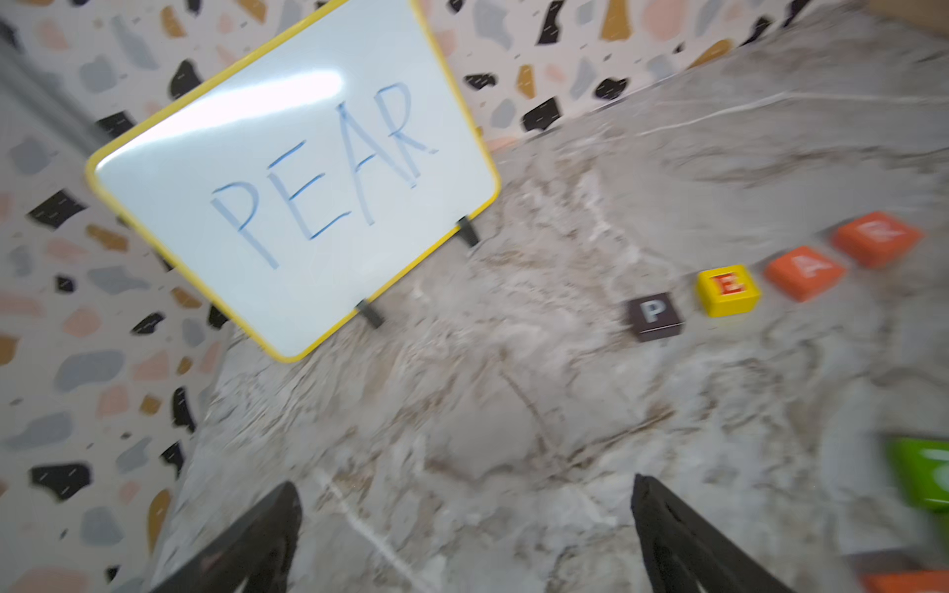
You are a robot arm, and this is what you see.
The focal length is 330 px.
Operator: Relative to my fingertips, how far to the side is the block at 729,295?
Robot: 18.7 cm to the right
